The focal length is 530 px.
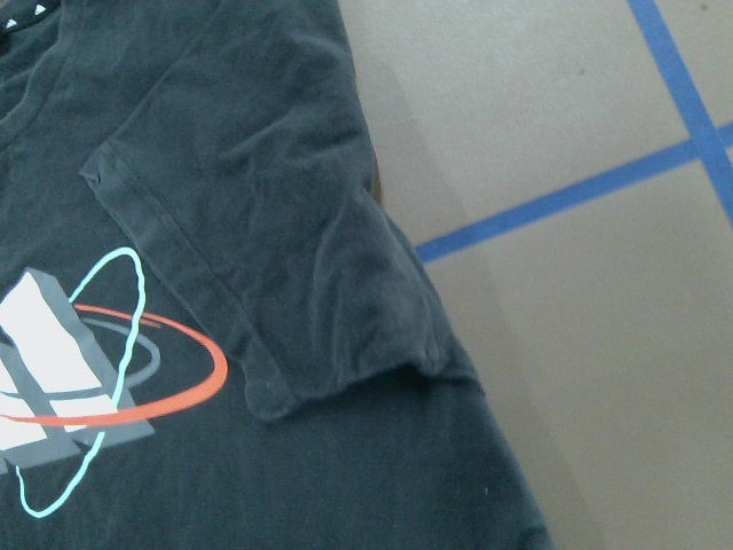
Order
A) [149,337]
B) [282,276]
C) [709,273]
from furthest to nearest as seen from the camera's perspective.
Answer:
[149,337], [282,276], [709,273]

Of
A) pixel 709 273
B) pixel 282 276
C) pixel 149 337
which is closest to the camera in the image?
pixel 709 273

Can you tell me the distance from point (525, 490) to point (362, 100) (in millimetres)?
198

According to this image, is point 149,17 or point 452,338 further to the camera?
point 149,17

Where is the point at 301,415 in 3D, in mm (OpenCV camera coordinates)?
(-33, 70, 262)

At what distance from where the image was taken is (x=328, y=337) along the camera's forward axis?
0.809 feet

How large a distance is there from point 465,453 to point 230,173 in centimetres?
18.0

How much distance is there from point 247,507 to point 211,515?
0.022 metres

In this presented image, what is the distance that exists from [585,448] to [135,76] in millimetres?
302

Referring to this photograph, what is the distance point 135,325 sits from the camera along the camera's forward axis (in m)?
0.292

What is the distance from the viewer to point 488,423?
234 millimetres

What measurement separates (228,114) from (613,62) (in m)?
0.187

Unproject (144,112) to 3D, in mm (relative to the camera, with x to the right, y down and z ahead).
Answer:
(-124, -89, 295)

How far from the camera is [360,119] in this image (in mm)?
252

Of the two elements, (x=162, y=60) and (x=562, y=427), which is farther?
(x=162, y=60)

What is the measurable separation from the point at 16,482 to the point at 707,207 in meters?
0.388

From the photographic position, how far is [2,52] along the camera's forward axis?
0.329 metres

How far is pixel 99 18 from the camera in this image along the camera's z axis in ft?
1.012

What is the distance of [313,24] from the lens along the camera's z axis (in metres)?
0.262

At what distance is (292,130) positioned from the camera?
26.2 cm

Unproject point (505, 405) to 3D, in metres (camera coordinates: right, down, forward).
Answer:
(0.062, 0.060, 0.240)

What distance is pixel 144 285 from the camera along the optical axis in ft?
0.956

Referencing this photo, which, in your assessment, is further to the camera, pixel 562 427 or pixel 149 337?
pixel 149 337
